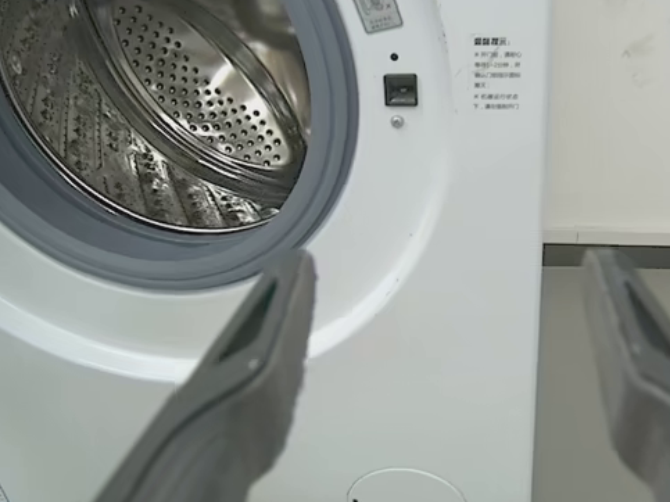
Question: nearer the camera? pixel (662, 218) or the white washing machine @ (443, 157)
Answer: the white washing machine @ (443, 157)

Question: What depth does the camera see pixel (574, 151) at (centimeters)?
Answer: roughly 103.6 centimeters

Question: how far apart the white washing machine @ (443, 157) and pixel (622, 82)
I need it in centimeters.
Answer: roughly 64.0 centimeters

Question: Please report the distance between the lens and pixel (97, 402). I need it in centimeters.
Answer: roughly 65.6 centimeters

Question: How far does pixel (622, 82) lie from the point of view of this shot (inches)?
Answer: roughly 38.1 inches

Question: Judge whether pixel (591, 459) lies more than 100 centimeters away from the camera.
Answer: no

